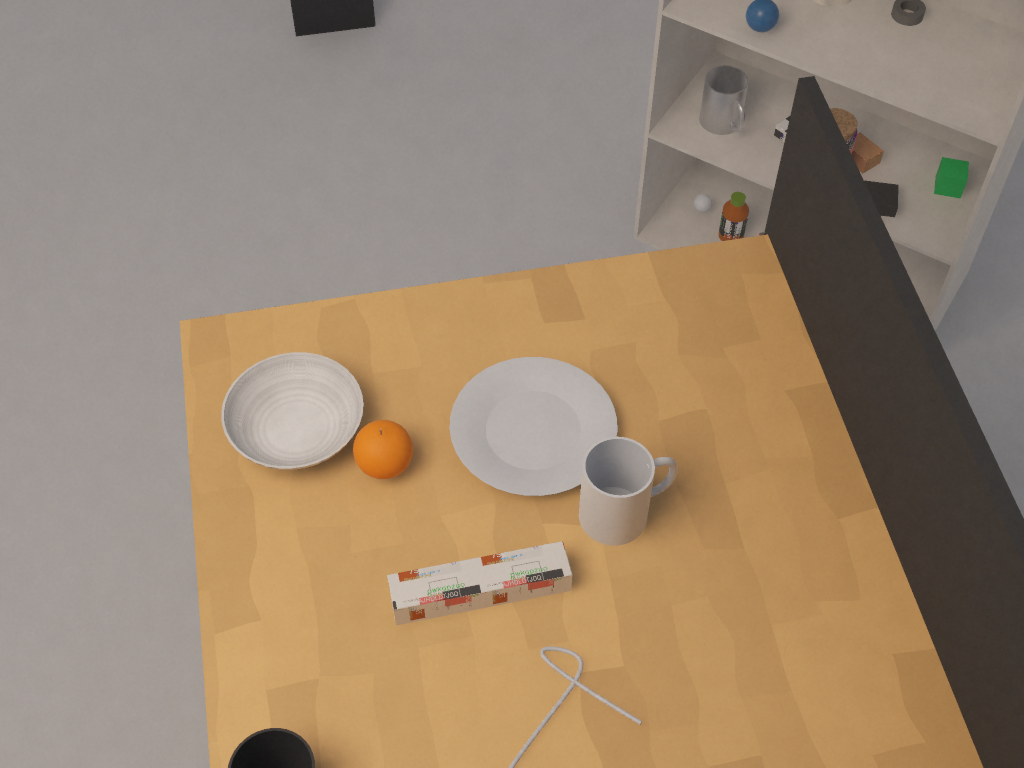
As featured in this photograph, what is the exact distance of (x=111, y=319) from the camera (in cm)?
280.0

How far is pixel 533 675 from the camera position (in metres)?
1.514

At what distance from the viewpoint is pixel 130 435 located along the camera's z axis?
2.635 m

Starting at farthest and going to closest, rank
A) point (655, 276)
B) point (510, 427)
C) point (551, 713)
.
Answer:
1. point (655, 276)
2. point (510, 427)
3. point (551, 713)

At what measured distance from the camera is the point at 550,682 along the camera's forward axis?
1510 mm

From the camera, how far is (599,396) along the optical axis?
1.716 metres

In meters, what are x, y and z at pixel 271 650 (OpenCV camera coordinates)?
(-0.266, 0.295, 1.531)

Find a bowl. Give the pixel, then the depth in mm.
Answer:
(292,410), 1715 mm

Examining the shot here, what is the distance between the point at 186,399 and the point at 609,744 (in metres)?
0.679

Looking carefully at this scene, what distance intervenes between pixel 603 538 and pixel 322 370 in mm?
412

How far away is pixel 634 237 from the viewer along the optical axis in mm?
2927

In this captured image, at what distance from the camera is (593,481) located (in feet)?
5.335

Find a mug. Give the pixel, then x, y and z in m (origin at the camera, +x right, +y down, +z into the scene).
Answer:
(619,477), at (0.127, 0.110, 1.633)

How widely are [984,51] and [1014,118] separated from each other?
23.3cm

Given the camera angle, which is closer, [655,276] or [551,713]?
[551,713]

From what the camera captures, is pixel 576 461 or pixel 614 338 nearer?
pixel 576 461

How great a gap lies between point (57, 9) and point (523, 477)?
228.5 cm

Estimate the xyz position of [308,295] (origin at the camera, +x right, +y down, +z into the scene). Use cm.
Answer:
(-41.7, -18.2, 283.8)

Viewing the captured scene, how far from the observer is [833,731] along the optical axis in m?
1.478
